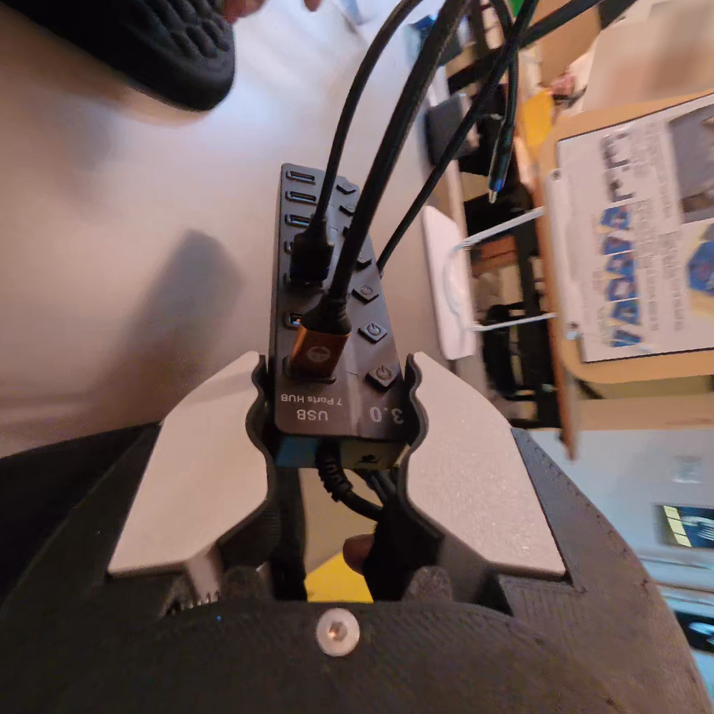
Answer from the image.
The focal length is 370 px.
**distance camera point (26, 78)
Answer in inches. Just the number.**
6.0

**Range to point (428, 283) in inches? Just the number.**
20.6

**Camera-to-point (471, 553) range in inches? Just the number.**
2.5

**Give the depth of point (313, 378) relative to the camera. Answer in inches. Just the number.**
4.5

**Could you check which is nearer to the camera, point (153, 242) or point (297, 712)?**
point (297, 712)

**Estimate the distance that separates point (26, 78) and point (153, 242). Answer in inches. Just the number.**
2.9

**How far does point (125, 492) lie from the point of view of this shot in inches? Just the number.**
2.7

